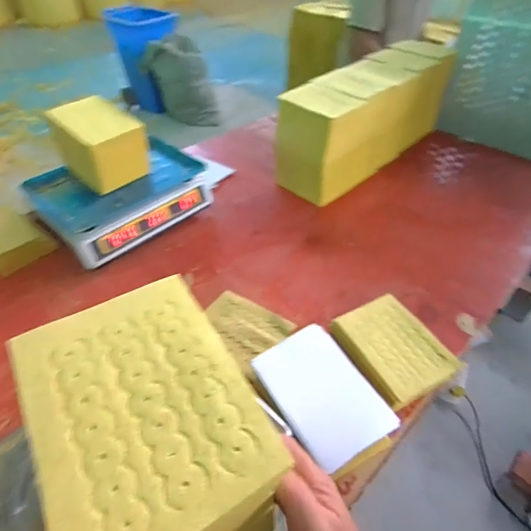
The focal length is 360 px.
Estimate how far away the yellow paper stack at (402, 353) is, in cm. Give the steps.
Opposite edges: (357, 307), (430, 390)
True size ≈ 17.9 cm
Apparent size = √((430 - 357)² + (390 - 307)²) = 111 px
Distance = focal length × true size / apparent size = 360 × 17.9 / 111 = 58.1 cm
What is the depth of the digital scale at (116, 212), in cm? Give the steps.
Opposite edges: (51, 231), (192, 156)
True size ≈ 35.4 cm
Apparent size = √((192 - 51)² + (231 - 156)²) = 160 px
Distance = focal length × true size / apparent size = 360 × 35.4 / 160 = 79.7 cm
